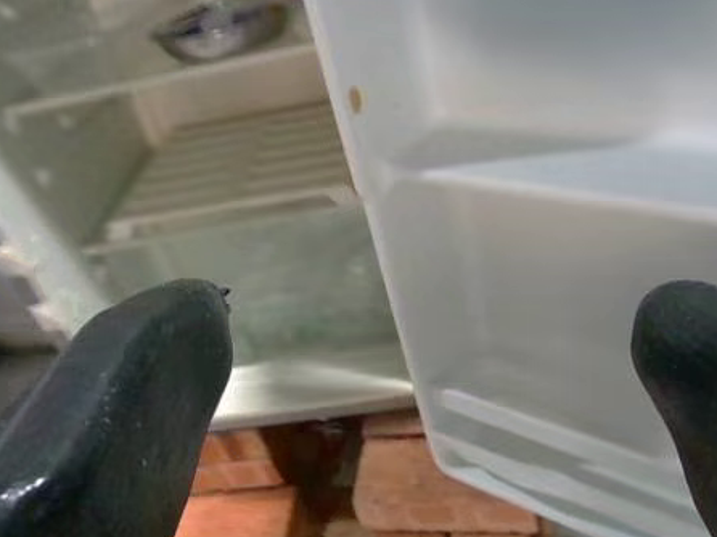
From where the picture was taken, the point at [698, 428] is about 8.3 centimetres away.
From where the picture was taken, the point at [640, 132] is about 37.9 centimetres away.
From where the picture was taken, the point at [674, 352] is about 8.8 centimetres away.
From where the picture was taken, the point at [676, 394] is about 8.9 centimetres away.
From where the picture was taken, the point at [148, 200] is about 79.3 centimetres away.
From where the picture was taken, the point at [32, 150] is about 70.7 centimetres away.
